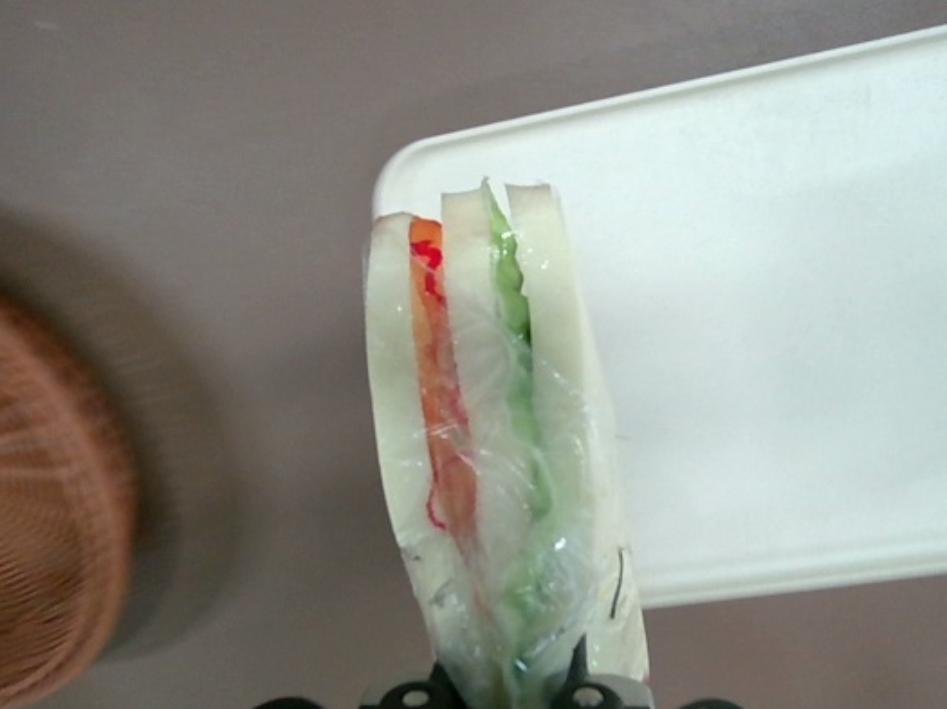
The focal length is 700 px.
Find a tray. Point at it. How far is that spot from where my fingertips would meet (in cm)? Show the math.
Where the fingertips would meet: pixel (522, 643), depth ≈ 16.3 cm
Tray: pixel (859, 302), depth ≈ 34.1 cm
Forward = object depth - fingertip depth = 34.1 - 16.3 = 17.8 cm
Right of the fingertips ≈ 15.1 cm
Down from the fingertips ≈ -11.0 cm
Distance = sqrt(forward^2 + right^2 + down^2) = sqrt(17.8^2 + 15.1^2 + (-11.0)^2) = 25.8 cm
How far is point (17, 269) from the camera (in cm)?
37.2
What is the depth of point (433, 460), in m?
0.127
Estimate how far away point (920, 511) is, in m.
0.378
